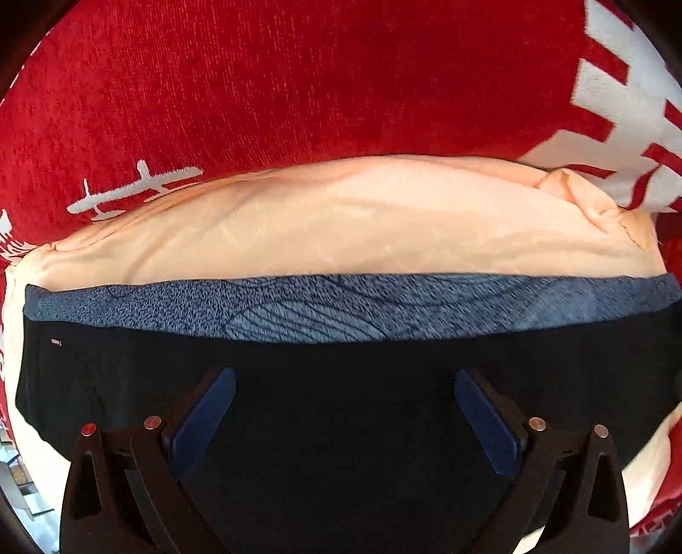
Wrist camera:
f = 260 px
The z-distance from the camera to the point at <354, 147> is 4.5in.
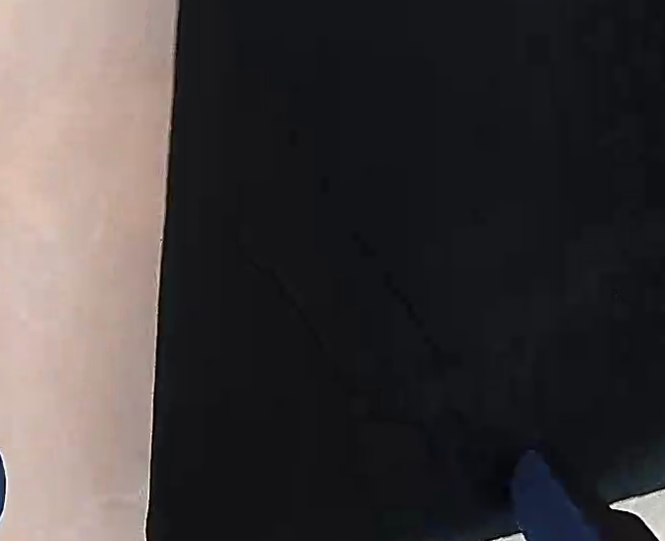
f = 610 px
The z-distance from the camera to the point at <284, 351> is 5.1in.
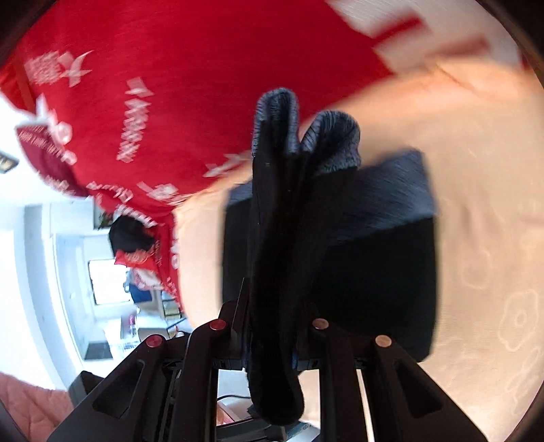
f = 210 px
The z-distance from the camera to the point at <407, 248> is 5.0in.
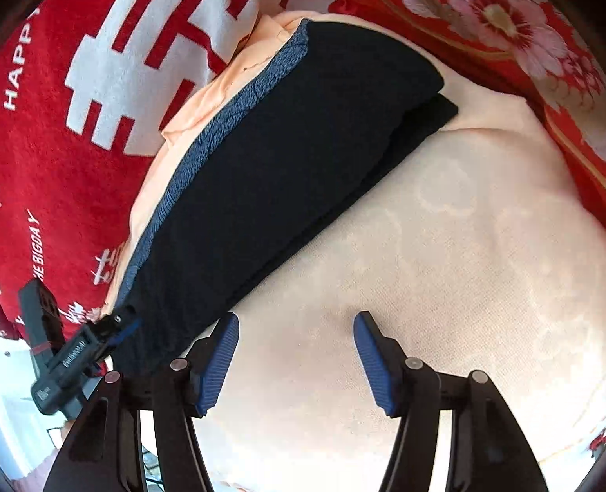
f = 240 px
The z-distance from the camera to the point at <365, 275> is 5.8in.
